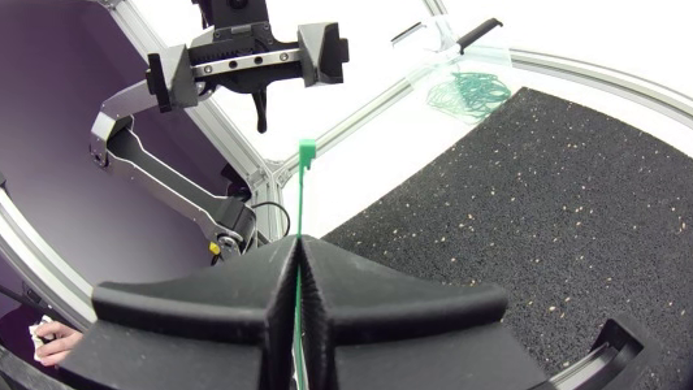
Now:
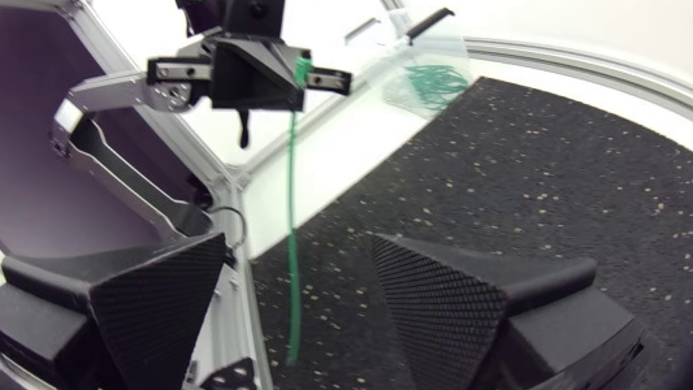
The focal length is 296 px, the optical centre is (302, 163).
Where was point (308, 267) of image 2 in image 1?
hidden
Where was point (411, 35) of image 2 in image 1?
[462, 44]
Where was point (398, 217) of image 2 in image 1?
[442, 222]
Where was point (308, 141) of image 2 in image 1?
[351, 139]
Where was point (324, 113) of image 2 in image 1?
[368, 113]
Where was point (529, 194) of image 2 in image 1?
[567, 206]
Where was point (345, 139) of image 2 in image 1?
[388, 141]
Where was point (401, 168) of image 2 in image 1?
[445, 173]
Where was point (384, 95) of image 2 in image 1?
[428, 99]
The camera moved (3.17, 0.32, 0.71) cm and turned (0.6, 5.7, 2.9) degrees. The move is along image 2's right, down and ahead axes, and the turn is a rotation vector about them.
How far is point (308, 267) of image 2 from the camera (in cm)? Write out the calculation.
Same point in image 1: hidden, so can't triangulate
Estimated depth ≈ 43.0 cm
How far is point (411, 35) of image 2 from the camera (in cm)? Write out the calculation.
Same point in image 1: (462, 44)
Lens distortion: too large to triangulate
Estimated depth ≈ 42.0 cm
